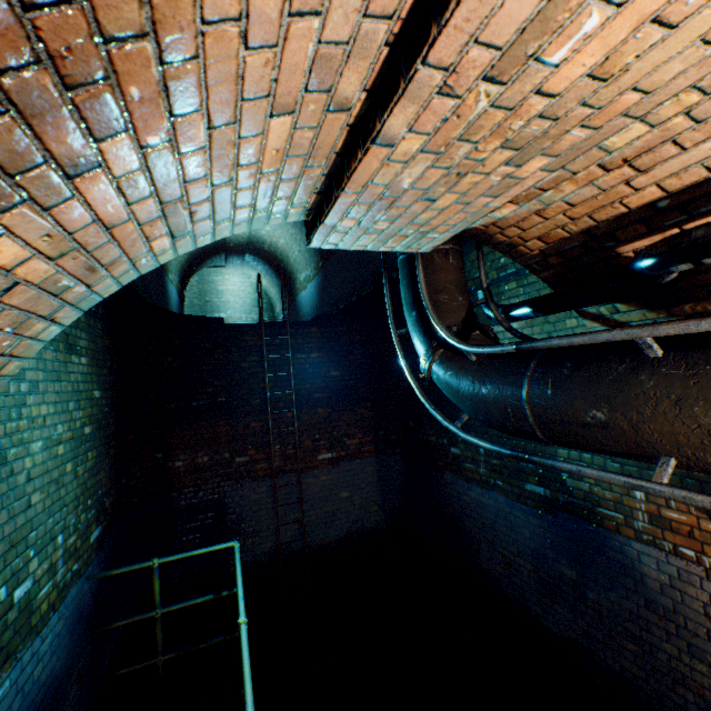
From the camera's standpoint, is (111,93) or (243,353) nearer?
(111,93)

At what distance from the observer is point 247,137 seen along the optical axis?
109 centimetres

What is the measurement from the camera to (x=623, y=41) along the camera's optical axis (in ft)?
2.81

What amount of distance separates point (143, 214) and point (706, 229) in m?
1.93

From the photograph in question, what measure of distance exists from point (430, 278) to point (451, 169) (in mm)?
1099

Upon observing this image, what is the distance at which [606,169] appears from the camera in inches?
60.6

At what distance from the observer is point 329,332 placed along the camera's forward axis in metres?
6.73

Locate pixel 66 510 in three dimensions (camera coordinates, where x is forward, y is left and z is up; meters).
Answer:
(3.17, 2.58, -1.38)

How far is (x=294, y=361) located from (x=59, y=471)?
379 cm

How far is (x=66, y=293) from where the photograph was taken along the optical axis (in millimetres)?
1317

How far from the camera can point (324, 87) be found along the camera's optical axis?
1010 millimetres

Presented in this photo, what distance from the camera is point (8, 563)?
2.32 metres

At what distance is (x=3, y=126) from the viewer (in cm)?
66

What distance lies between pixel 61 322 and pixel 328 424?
5.37m

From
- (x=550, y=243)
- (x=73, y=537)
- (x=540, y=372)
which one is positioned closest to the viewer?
(x=540, y=372)

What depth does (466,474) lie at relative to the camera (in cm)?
515

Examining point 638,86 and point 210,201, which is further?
point 210,201

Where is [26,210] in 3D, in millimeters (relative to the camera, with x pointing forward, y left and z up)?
(860, 797, 351)

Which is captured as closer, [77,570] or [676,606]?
[676,606]

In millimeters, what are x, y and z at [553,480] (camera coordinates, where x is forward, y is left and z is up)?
(3764, -2099, -1323)

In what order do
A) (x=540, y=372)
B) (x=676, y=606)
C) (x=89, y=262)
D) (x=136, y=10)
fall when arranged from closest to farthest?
(x=136, y=10) < (x=89, y=262) < (x=540, y=372) < (x=676, y=606)

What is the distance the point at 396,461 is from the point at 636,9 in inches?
262

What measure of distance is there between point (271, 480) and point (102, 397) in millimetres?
2969
